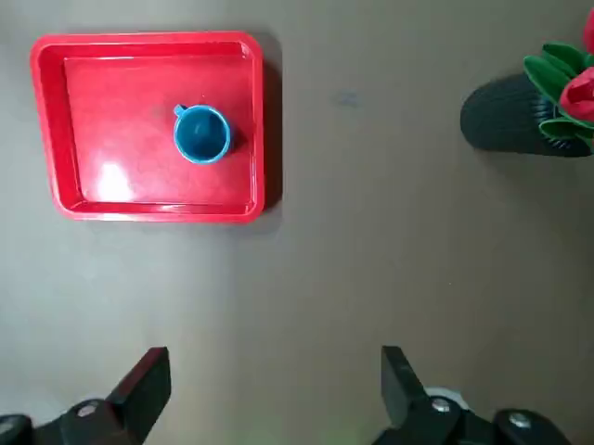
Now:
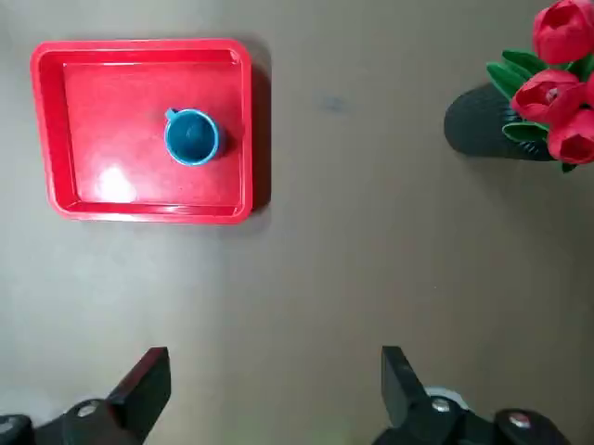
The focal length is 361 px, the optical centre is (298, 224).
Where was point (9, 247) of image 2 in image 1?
[11, 249]
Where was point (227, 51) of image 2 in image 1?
[238, 44]
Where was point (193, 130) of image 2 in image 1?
[202, 127]
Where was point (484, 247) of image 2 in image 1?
[498, 244]
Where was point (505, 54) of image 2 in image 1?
[546, 47]
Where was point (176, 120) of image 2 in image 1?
[186, 117]
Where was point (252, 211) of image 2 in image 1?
[264, 209]
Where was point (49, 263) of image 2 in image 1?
[53, 265]
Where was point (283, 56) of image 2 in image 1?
[295, 49]
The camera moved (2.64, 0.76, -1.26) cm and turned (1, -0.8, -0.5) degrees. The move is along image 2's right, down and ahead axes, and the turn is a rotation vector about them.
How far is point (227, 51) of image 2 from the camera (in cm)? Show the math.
In image 1: (238, 44)
Lens distortion: small
Without the rotation = (238, 44) rotated by (-1, 0.8, 0.5) degrees = (245, 52)
Parallax in x = 245 - 227 = 18 px
Pixels from centre = 245 - 298 = -53 px
Depth = (focal length × move right - pixels from centre × move ahead) / parallax = (361 × 2.64 - (-53) × (-1.26)) / 18 = (953.04 - 66.78) / 18 = 886.26 / 18 = 49.2 cm
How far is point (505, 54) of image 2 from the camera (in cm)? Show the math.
In image 1: (546, 47)
Lens distortion: small
Without the rotation = (546, 47) rotated by (-1, 0.8, 0.5) degrees = (553, 55)
Parallax in x = 553 - 505 = 48 px
Pixels from centre = 553 - 298 = 255 px
Depth = (focal length × move right - pixels from centre × move ahead) / parallax = (361 × 2.64 - 255 × (-1.26)) / 48 = (953.04 - (-321.3)) / 48 = 1274.34 / 48 = 26.5 cm
